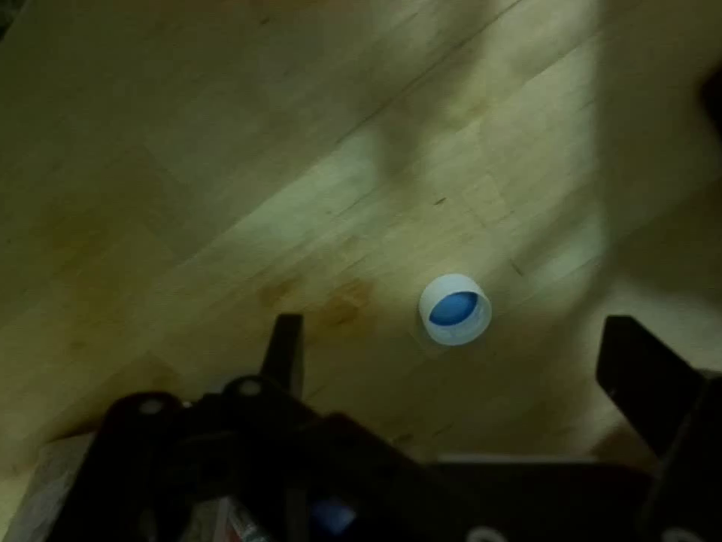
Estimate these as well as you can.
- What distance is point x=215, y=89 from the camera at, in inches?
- 7.6 inches
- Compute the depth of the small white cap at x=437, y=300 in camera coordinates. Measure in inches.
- 9.7 inches
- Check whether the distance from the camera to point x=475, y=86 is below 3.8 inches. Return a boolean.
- False
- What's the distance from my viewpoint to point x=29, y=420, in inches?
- 9.8 inches
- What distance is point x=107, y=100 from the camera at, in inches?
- 7.4 inches
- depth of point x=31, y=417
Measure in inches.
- 9.7 inches
